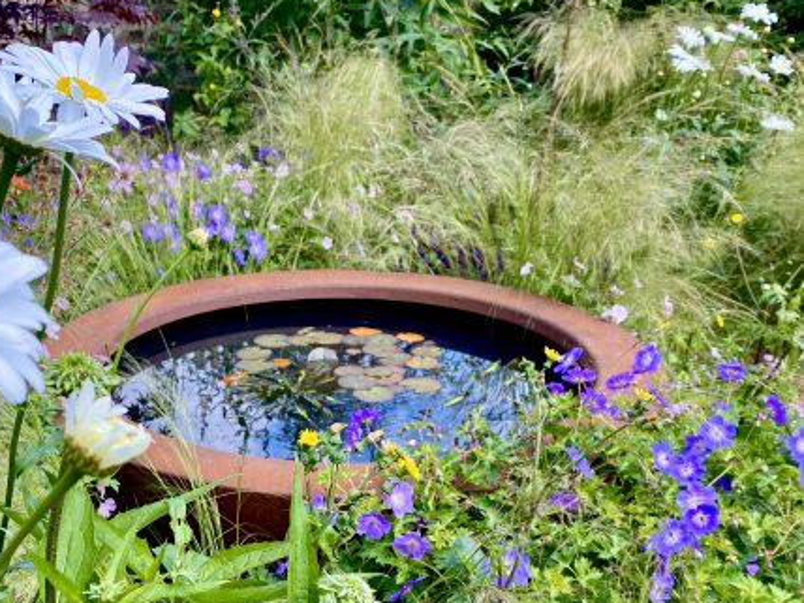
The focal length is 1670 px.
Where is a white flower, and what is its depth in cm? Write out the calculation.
Position in the image: (87, 77)
Edge pixels: (4, 49), (164, 115)
Size in the image = √((164 − 4)² + (115 − 49)²) = 173 px
Physical size ≈ 8.7 cm
Distance = focal length × physical size ÷ size in the image = 1670 × 8.7 ÷ 173 = 84.0 cm
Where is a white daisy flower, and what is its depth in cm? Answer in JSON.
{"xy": [25, 113], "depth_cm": 73.6}
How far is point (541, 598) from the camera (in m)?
1.240
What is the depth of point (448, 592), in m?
1.259
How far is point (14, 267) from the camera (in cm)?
59.9
